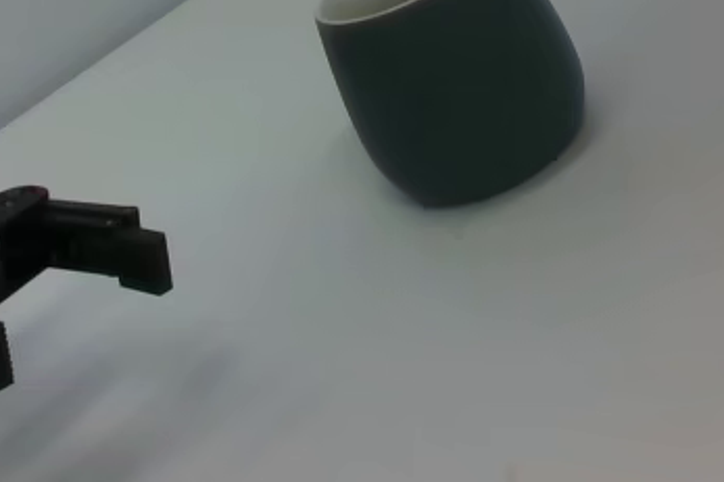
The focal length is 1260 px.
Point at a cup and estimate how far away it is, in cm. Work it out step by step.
Location: (453, 61)
Edge pixels: (350, 117), (555, 15)
Size in pixels = √((555 − 350)² + (117 − 15)²) = 229 px
Physical size ≈ 8.9 cm
Depth = focal length × physical size / size in pixels = 1260 × 8.9 / 229 = 49.0 cm
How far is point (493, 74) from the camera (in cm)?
46.4
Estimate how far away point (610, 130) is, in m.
0.485
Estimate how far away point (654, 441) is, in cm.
33.6
